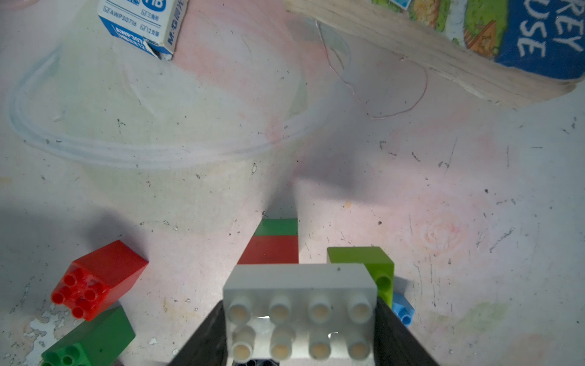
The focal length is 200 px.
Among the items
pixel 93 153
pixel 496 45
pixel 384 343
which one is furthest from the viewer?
pixel 93 153

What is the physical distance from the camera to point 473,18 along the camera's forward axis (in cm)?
13.0

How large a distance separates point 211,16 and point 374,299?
0.691 ft

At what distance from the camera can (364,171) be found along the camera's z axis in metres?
0.180

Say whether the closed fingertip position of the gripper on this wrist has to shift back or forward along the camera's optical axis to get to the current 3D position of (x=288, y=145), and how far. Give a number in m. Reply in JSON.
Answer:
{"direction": "forward", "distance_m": 0.082}

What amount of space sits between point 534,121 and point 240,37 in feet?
0.842

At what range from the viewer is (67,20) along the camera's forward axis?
164 mm

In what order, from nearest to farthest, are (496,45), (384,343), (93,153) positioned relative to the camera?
(384,343) < (496,45) < (93,153)

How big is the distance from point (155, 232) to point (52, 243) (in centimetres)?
9.5

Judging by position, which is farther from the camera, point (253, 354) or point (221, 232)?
point (221, 232)

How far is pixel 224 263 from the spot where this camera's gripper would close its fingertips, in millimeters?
115

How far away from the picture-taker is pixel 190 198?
18.2 centimetres

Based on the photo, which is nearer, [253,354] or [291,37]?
[253,354]

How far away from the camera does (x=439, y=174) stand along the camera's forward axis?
0.181 meters

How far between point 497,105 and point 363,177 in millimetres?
125

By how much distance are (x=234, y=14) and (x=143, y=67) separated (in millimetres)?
85

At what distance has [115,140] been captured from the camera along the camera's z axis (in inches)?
6.92

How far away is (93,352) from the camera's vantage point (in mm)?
161

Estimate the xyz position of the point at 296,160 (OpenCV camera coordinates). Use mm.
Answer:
(1, -23, 179)

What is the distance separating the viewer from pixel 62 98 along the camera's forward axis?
0.562 feet

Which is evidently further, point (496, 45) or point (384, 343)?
point (496, 45)

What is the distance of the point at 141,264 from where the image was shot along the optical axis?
182 millimetres

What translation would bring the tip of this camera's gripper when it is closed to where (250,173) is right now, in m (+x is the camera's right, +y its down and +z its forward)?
(-0.040, -0.063, 0.085)

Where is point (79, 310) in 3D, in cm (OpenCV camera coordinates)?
(-15.6, 8.1, 14.8)

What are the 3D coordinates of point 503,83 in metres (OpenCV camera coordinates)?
(0.150, -0.072, 0.149)

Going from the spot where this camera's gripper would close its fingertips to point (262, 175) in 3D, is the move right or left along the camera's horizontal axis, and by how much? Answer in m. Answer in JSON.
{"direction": "left", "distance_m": 0.030}

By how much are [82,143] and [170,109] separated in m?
0.081
